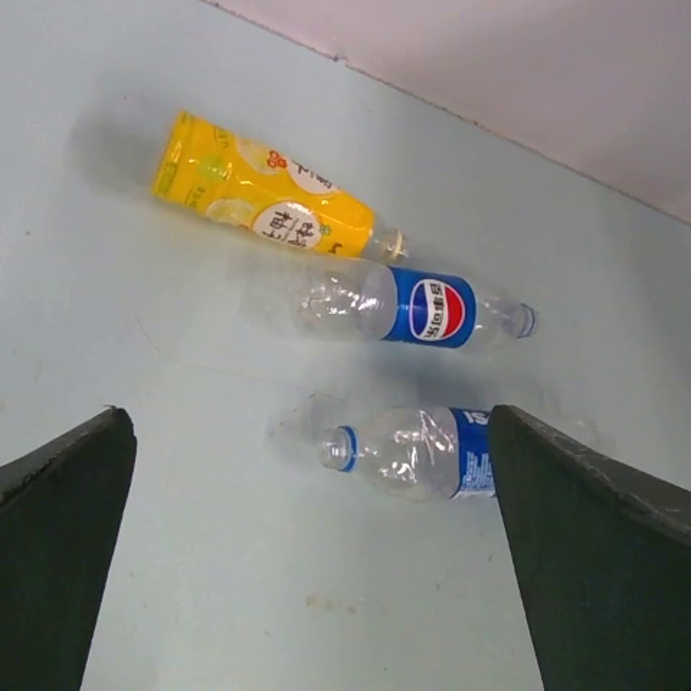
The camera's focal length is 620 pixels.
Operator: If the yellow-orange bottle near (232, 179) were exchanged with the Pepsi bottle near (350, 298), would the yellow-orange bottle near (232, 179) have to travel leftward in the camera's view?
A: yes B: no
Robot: B
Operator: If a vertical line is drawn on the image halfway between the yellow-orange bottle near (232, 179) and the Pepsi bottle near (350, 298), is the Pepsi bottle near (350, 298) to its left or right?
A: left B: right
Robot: B
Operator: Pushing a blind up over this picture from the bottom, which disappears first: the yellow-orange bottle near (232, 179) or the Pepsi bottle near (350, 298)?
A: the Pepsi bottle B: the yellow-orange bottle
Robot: A
